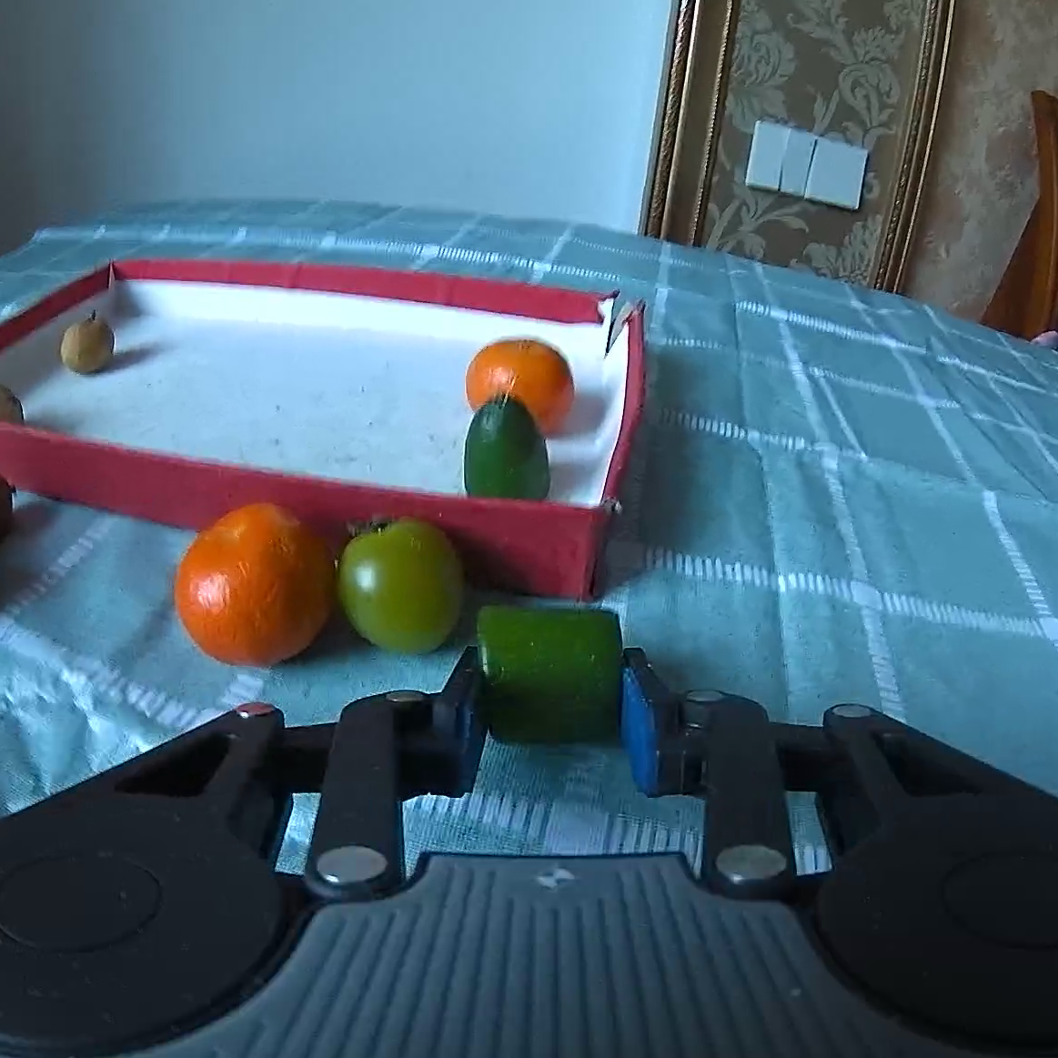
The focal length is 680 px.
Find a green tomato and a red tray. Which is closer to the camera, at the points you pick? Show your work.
Green tomato: pixel (401, 583), depth ≈ 16.6 cm
Red tray: pixel (242, 488), depth ≈ 18.6 cm
Depths: 16.6 < 18.6
Closer to the camera: green tomato
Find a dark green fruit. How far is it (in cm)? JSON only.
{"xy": [506, 451], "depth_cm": 22.4}
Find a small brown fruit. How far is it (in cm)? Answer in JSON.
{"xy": [87, 347], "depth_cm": 27.7}
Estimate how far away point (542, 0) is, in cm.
70.9
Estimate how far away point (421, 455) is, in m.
0.264
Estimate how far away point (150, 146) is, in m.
0.749
